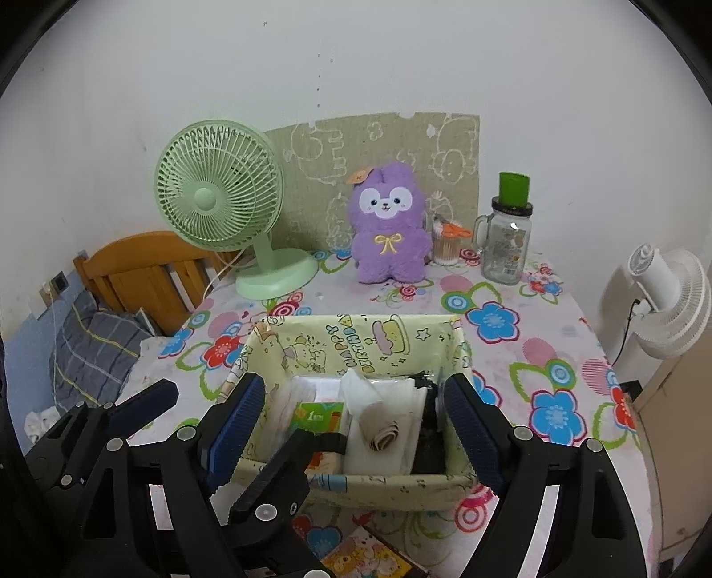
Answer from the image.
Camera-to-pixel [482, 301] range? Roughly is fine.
Somewhere near 41cm.
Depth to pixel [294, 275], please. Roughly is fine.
I'd say 50cm.
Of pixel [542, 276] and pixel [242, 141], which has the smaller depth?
Pixel [242, 141] is closer to the camera.
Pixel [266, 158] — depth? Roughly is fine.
It's about 32cm away.
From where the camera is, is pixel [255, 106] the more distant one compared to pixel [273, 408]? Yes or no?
yes
